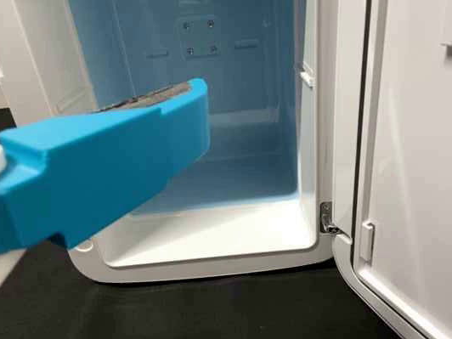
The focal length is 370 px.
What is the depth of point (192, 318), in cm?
34.3
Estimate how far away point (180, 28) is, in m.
0.447
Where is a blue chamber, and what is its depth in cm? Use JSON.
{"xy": [161, 22], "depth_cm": 44.1}
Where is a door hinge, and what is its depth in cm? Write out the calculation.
Pixel: (329, 227)
Edges: (321, 203), (332, 234)
Size in the image = √((332 - 321)² + (234 - 203)²) = 33 px
Physical size ≈ 2.9 cm
Distance from the camera = focal length · physical size / size in the image = 370 · 2.9 / 33 = 32.5 cm
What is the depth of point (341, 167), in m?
0.310
